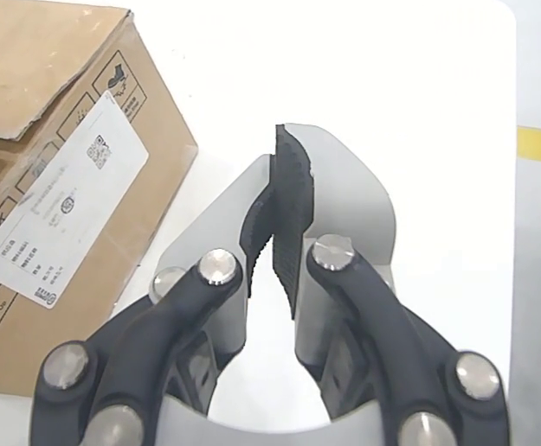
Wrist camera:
the surface at <119, 65> camera distance - 26.9cm
the surface at <113, 67> camera distance - 26.6cm
distance from the surface at <120, 278> to the white label at <76, 200> - 9.5cm
the white label at <76, 200> observed depth - 27.7cm
real distance the surface at <113, 67> to the surface at <473, 412> - 27.4cm
the surface at <120, 278> observed depth - 35.1cm
